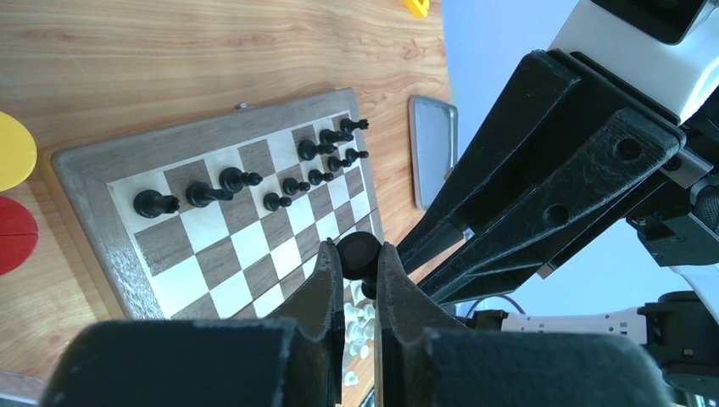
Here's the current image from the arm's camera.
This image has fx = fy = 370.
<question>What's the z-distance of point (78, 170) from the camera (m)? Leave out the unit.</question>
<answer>0.195</answer>
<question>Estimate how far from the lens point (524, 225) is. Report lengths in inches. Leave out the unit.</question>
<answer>5.6</answer>
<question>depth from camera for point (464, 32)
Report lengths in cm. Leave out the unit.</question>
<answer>74.6</answer>
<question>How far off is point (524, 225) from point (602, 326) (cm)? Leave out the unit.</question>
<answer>40.9</answer>
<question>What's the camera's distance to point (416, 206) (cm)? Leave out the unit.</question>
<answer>60.2</answer>
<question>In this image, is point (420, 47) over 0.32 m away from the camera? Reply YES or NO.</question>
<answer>YES</answer>
